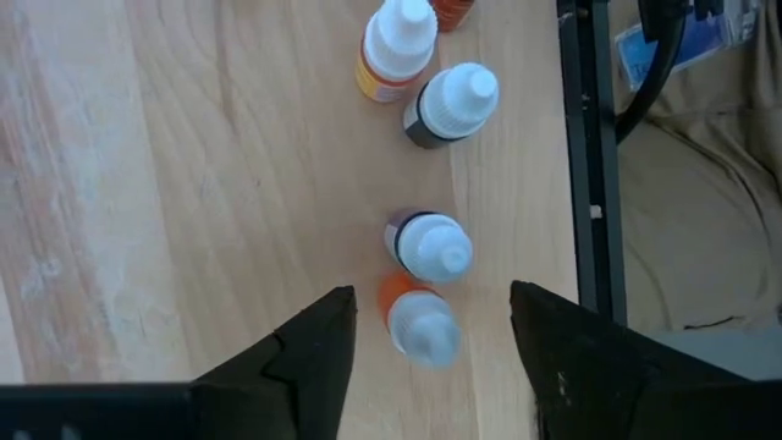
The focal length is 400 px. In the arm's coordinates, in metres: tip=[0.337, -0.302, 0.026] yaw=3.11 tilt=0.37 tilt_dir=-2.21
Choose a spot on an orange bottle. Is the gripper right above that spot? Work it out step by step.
Orange bottle: at (419, 320)
Going straight down, the gripper lands at: (430, 293)
Gap right in the picture ≈ -0.006 m
Gap up in the picture ≈ -0.003 m
Picture right, in the arm's axes = (cos(yaw), sin(yaw)) = (cos(3.11), sin(3.11)) = (-1.000, 0.032)
Picture up, in the arm's axes = (-sin(yaw), cos(yaw)) = (-0.032, -1.000)
Move = gap right * picture right + gap up * picture up = -0.006 * (-1.000, 0.032) + (-0.003) * (-0.032, -1.000) = (0.006, 0.003) m
New position = tip + move = (0.337, -0.302) + (0.006, 0.003) = (0.343, -0.299) m
Length of the move = sqrt(0.006^2 + 0.003^2) = 0.007 m
Lined up (within 0.02 m)? 0.007 < 0.02, so yes
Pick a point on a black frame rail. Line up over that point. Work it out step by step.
Black frame rail: at (593, 183)
Going straight down, the gripper lands at: (430, 293)
Gap right in the picture ≈ 0.072 m
Gap up in the picture ≈ 0.032 m
Picture right, in the arm's axes = (cos(yaw), sin(yaw)) = (cos(3.11), sin(3.11)) = (-1.000, 0.032)
Picture up, in the arm's axes = (-sin(yaw), cos(yaw)) = (-0.032, -1.000)
Move = gap right * picture right + gap up * picture up = 0.072 * (-1.000, 0.032) + 0.032 * (-0.032, -1.000) = (-0.073, -0.030) m
New position = tip + move = (0.337, -0.302) + (-0.073, -0.030) = (0.264, -0.332) m
Length of the move = sqrt((-0.073)^2 + (-0.030)^2) = 0.079 m
Lined up before the move (within 0.02 m)? 0.079 >= 0.02, so no
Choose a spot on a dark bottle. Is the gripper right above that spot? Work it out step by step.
Dark bottle: at (449, 103)
Going straight down, the gripper lands at: (430, 293)
Gap right in the picture ≈ 0.000 m
Gap up in the picture ≈ 0.049 m
Picture right, in the arm's axes = (cos(yaw), sin(yaw)) = (cos(3.11), sin(3.11)) = (-1.000, 0.032)
Picture up, in the arm's axes = (-sin(yaw), cos(yaw)) = (-0.032, -1.000)
Move = gap right * picture right + gap up * picture up = 0.000 * (-1.000, 0.032) + 0.049 * (-0.032, -1.000) = (-0.002, -0.049) m
New position = tip + move = (0.337, -0.302) + (-0.002, -0.049) = (0.335, -0.351) m
Length of the move = sqrt((-0.002)^2 + (-0.049)^2) = 0.049 m
Lined up (within 0.02 m)? 0.049 >= 0.02, so no
